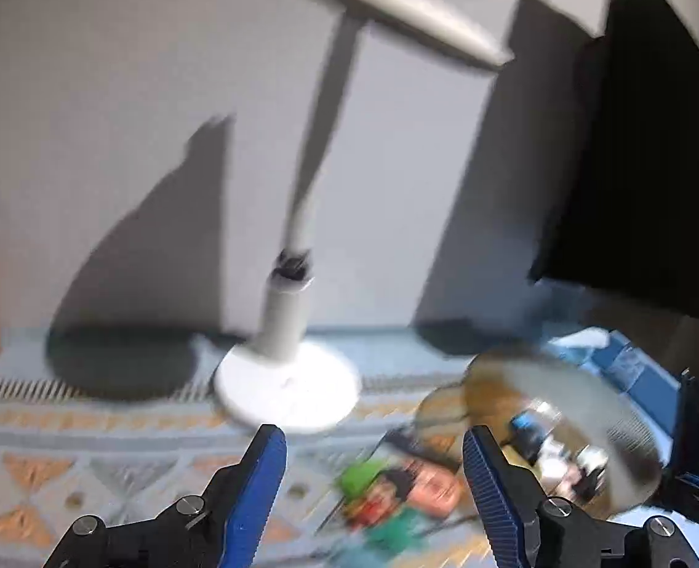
> how far away is the white desk lamp at 288,380 from the camera in this shot
a) 26.4 cm
b) 17.6 cm
c) 39.5 cm
d) 59.1 cm
c)
> Depth of the spot at 175,227 from the viewer?
a) 24.3 cm
b) 38.8 cm
b)
> Farther one, the spot at 472,253 or the spot at 107,538?
a) the spot at 472,253
b) the spot at 107,538
a)
> Determine the distance from the mat at 67,478 to the spot at 612,461.
a) 427.8 cm
b) 116.3 cm
c) 223.0 cm
d) 60.6 cm
d)
> Pick the farther one: the spot at 171,271 or the mat at 67,478.
a) the mat at 67,478
b) the spot at 171,271
b)
> How far into the scene is the spot at 346,167, counting from the camera?
a) 13.5 cm
b) 42.0 cm
c) 23.8 cm
d) 7.6 cm
b)
> What distance is the spot at 612,461 from the camera at?
a) 36.1 cm
b) 23.6 cm
a)
> Compute the norm of the vector from the spot at 472,253 to the white desk lamp at 288,380.
a) 51.0 cm
b) 31.5 cm
b)
